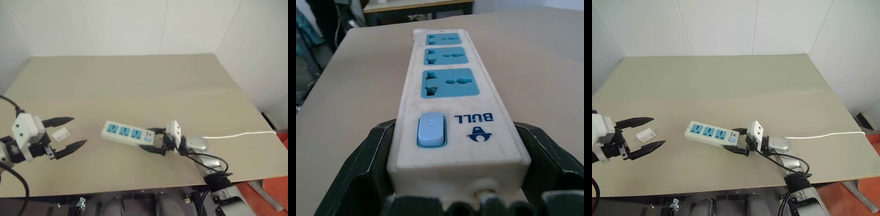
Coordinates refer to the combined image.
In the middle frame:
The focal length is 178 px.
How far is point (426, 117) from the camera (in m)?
0.079
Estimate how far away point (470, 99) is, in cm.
9.3
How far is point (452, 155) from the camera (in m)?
0.067
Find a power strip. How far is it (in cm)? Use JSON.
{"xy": [449, 90], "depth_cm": 10.3}
